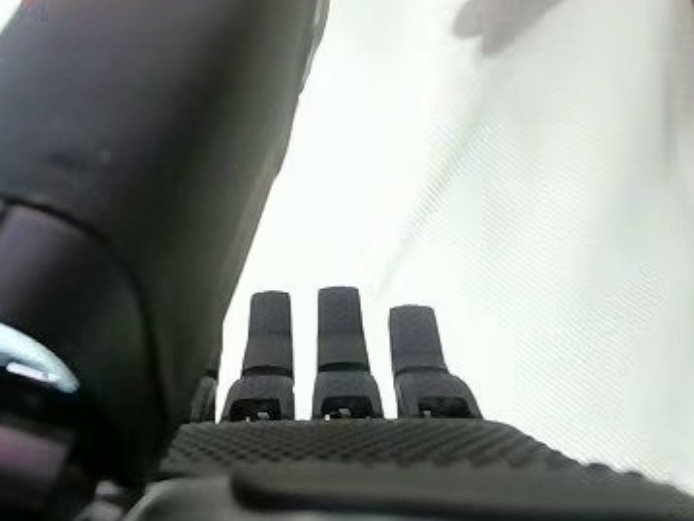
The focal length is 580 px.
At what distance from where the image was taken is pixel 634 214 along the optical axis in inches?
13.90

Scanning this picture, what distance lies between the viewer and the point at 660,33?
0.37m

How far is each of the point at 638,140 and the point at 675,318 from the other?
0.10 meters

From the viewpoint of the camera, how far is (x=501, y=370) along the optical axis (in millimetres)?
352

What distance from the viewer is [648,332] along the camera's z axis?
351 millimetres

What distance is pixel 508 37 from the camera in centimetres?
35.0

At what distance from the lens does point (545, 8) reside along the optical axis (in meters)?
0.35

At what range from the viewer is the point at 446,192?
1.165ft

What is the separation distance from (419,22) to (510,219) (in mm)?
126

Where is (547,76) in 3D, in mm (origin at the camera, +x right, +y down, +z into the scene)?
(108, -101, 350)

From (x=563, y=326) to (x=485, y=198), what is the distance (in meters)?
0.08

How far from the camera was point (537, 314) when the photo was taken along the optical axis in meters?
0.35

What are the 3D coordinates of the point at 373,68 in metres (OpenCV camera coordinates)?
(0.015, -0.116, 0.365)

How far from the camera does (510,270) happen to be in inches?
13.79

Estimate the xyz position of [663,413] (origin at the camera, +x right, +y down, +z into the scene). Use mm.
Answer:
(168, 83, 351)
